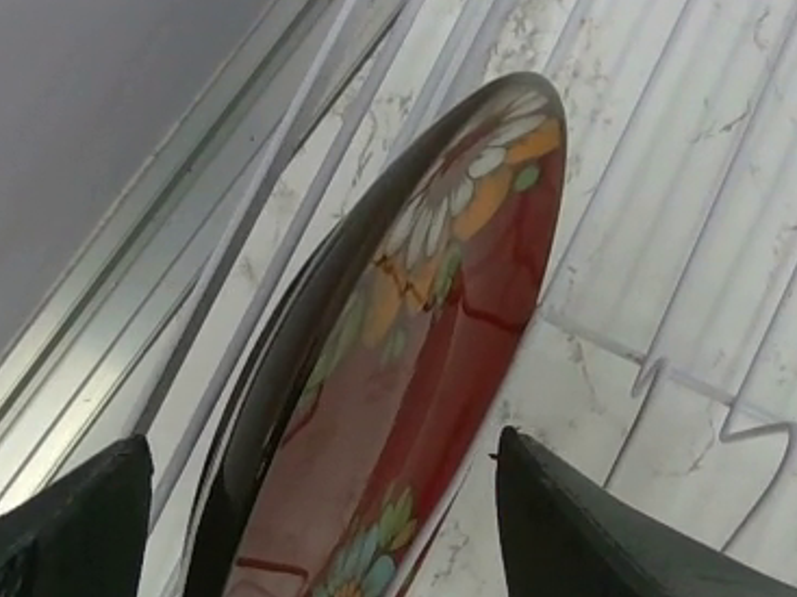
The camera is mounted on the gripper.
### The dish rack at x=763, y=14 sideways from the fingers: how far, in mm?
From here, 143 mm right.

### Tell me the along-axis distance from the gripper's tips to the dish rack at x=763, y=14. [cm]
17.8 cm forward.

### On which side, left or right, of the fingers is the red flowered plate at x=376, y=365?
From what I can see, right.

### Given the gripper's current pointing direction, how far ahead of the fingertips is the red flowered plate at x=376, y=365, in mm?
Something like 26 mm.

